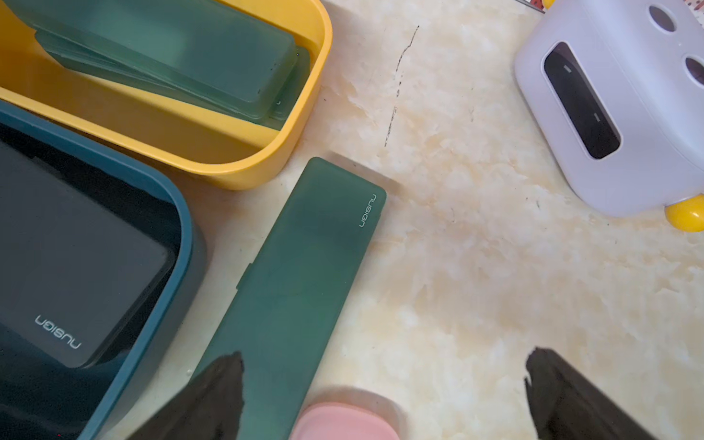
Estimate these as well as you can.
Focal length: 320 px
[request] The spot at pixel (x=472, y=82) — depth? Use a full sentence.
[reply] Relative to the camera, the spot at pixel (x=472, y=82) sits at a depth of 0.327 m.
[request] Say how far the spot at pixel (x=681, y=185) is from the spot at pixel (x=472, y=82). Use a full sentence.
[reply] Between the spot at pixel (x=681, y=185) and the spot at pixel (x=472, y=82), the distance is 0.197 m.
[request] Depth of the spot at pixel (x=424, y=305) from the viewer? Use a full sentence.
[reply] From where the picture was taken, the spot at pixel (x=424, y=305) is about 0.263 m away.
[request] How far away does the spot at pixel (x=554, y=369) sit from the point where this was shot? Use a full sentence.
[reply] Along the camera's viewing axis, the spot at pixel (x=554, y=369) is 0.082 m out.
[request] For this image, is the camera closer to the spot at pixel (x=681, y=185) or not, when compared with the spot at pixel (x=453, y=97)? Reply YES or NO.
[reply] YES.
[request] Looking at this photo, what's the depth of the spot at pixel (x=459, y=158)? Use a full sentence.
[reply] From the look of it, the spot at pixel (x=459, y=158) is 0.301 m from the camera.
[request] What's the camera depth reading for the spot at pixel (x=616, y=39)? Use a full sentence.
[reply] In camera coordinates, the spot at pixel (x=616, y=39) has a depth of 0.219 m.
